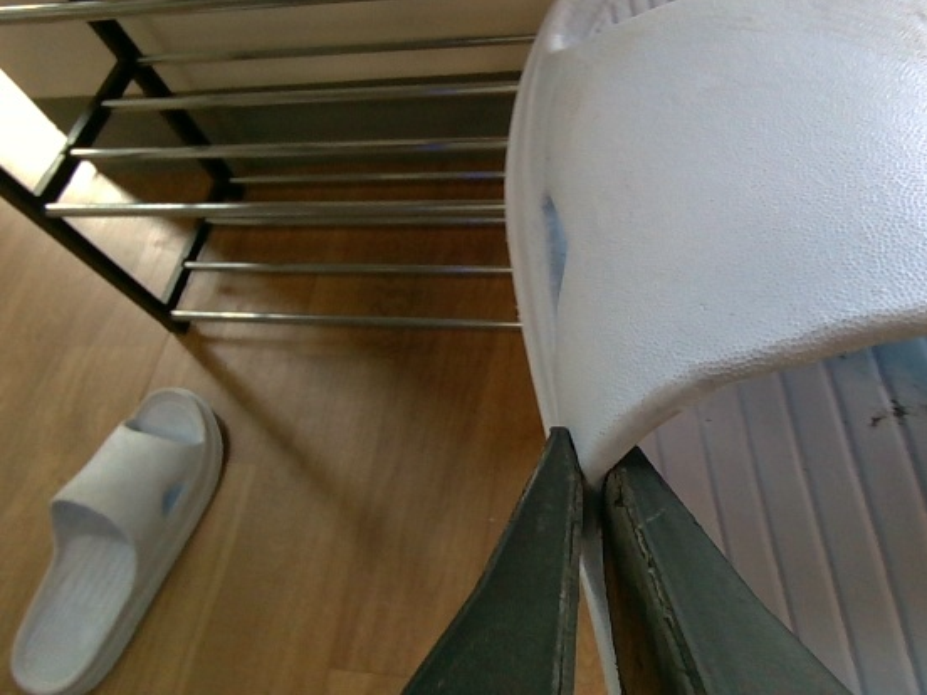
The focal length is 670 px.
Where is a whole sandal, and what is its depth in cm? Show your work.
Pixel: (109, 534)
Edge pixels: (51, 509), (167, 576)
Span in pixels = √((167 − 51)² + (576 − 509)²) = 134 px
Actual span ≈ 11.3 cm
Distance from the camera = focal length × actual span ÷ span in pixels = 670 × 11.3 ÷ 134 = 56.5 cm
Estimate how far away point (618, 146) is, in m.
0.100
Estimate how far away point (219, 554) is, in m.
0.562
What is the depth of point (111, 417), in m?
0.639
